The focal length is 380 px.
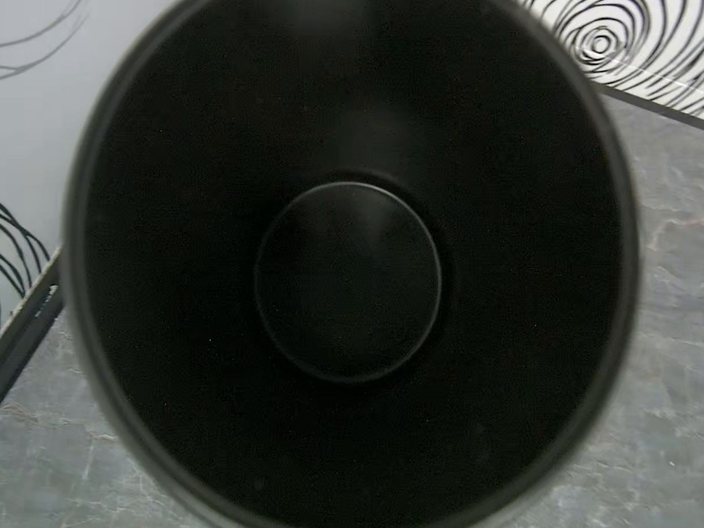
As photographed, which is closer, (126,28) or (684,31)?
(126,28)

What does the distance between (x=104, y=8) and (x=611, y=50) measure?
21.10 inches

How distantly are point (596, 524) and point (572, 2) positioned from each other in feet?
1.532

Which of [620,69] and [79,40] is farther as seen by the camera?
[620,69]

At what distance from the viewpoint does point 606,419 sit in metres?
0.327

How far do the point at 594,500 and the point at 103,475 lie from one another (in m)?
0.358

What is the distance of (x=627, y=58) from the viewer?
1.471 feet

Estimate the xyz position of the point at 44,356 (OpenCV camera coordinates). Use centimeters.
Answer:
(-23.9, 6.6, 29.0)

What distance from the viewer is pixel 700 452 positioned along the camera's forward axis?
1.074 ft

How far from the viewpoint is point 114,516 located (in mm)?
267

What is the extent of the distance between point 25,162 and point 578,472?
49.5 centimetres

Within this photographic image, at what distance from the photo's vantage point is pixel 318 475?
0.080 meters

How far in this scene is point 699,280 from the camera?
0.378m

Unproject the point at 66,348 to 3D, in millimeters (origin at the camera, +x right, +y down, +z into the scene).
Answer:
(-225, 61, 294)

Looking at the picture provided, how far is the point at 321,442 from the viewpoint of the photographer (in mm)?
96

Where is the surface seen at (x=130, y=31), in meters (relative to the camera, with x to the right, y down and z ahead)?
(-0.215, -0.211, 0.347)

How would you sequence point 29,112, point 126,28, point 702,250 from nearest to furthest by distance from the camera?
point 29,112
point 126,28
point 702,250

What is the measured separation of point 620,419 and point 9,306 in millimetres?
529

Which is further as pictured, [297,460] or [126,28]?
[126,28]

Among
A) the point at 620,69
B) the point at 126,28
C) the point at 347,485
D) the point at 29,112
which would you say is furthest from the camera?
the point at 620,69

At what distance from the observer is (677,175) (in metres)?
0.415

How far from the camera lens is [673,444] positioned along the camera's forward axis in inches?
12.85

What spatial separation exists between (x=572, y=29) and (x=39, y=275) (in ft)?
2.023
